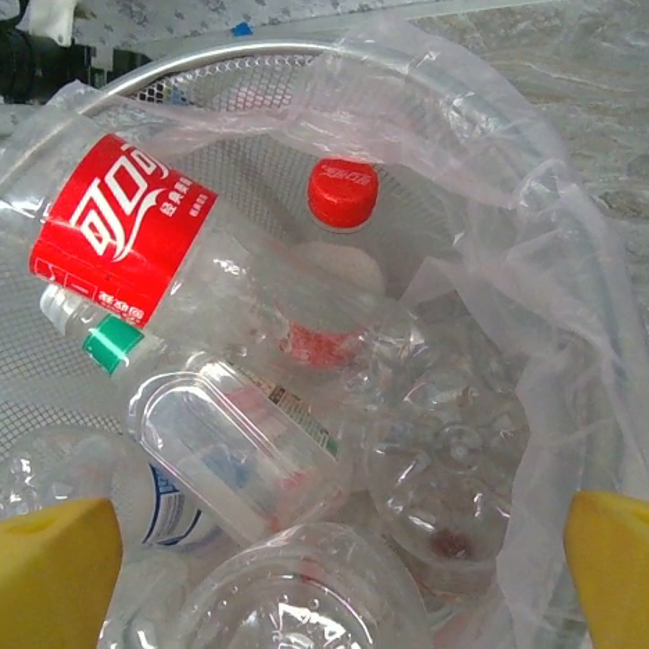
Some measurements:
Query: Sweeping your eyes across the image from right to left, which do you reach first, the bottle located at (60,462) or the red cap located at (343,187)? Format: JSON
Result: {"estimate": "the red cap"}
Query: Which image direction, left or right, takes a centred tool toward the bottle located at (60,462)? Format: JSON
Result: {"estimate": "left"}
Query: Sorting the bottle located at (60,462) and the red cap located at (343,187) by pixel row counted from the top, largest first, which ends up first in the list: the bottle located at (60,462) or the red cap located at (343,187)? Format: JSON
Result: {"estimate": "the bottle"}
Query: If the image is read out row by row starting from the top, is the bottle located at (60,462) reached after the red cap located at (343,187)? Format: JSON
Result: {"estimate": "yes"}
